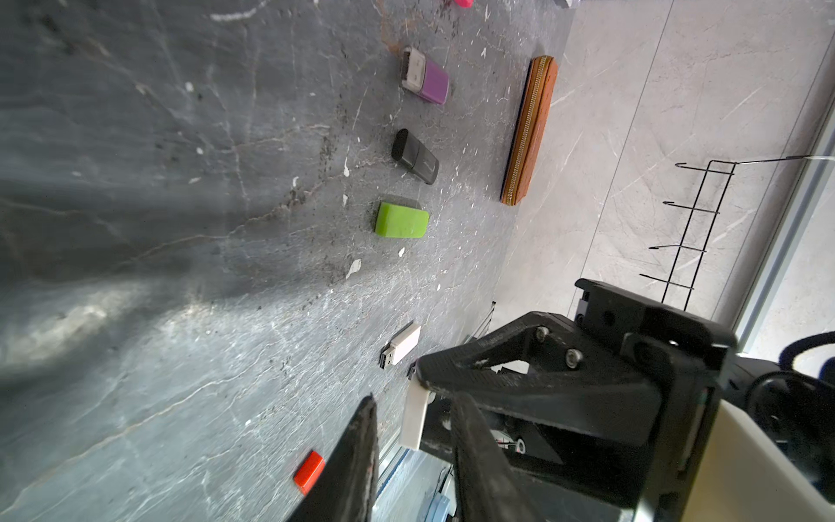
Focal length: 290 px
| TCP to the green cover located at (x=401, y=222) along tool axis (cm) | 10.1 |
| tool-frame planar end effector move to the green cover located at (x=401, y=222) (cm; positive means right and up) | [-0.9, 2.3] |
